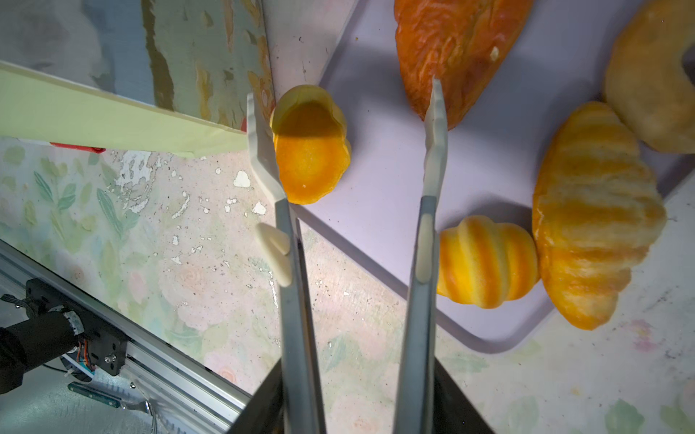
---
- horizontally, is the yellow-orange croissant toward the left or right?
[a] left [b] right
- [b] right
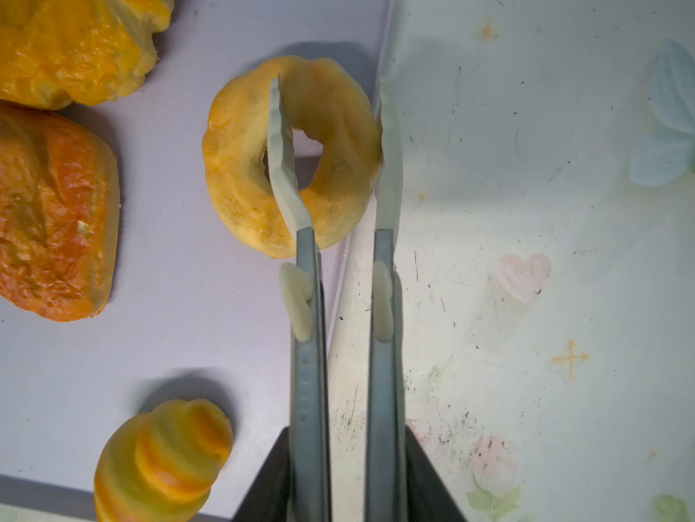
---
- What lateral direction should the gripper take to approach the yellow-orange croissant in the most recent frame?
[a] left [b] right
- [a] left
